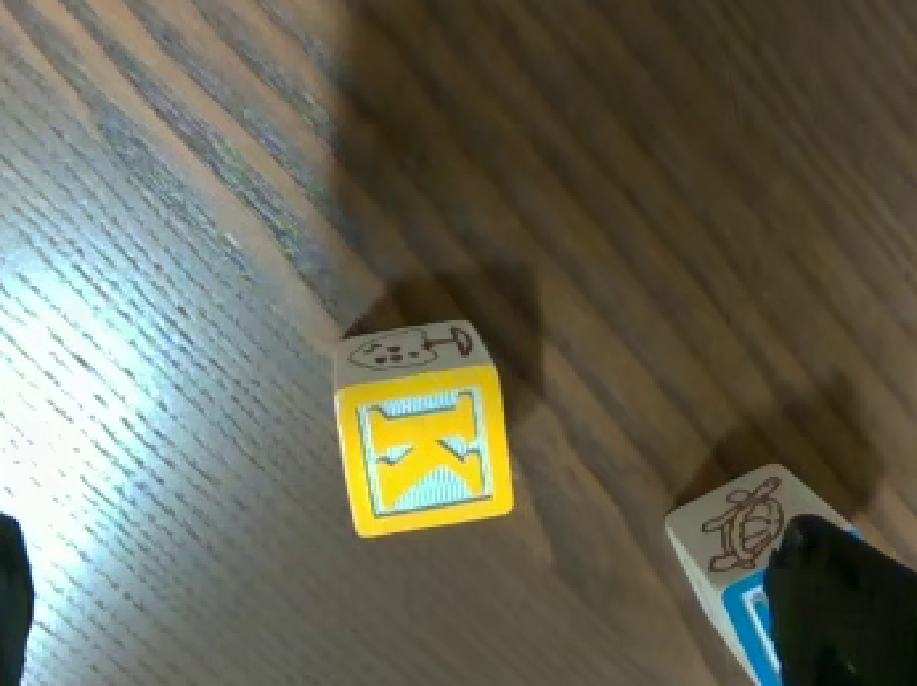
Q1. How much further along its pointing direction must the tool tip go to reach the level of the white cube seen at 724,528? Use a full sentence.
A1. Along the gripper's pointing direction, the white cube seen at 724,528 lies ahead of the fingertips by 0.069 meters.

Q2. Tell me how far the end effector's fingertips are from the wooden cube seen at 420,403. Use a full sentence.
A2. The straight-line distance between the gripper tips and the wooden cube seen at 420,403 is 0.060 meters.

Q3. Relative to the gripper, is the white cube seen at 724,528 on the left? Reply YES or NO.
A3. NO

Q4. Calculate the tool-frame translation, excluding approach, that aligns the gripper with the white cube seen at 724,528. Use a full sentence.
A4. To center the white cube seen at 724,528 on the tool axis, the gripper moves 0.071 meters right and 0.059 meters down.

